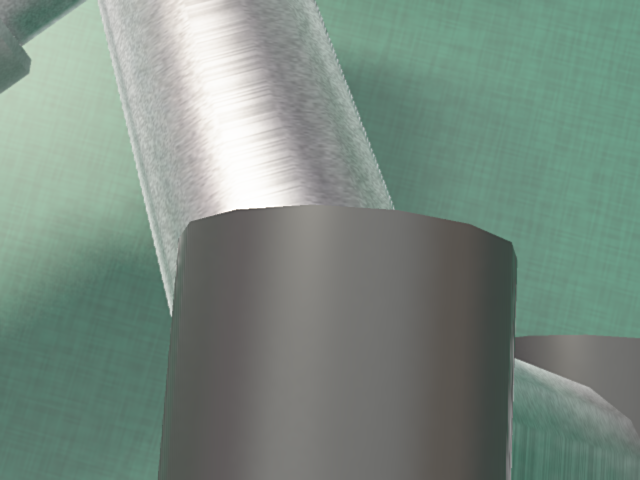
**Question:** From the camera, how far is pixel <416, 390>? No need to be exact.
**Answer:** about 0.26 m

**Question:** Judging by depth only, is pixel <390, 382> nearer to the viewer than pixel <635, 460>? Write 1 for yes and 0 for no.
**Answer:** 1

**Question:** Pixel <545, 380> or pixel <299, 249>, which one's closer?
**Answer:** pixel <299, 249>

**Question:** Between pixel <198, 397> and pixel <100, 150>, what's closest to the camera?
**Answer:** pixel <198, 397>

